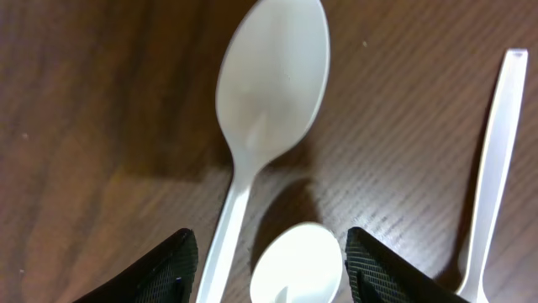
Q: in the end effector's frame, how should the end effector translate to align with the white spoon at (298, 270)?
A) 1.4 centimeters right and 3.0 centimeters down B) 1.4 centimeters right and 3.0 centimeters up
A) 1.4 centimeters right and 3.0 centimeters down

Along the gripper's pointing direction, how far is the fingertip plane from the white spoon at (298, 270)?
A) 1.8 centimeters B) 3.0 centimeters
A) 1.8 centimeters

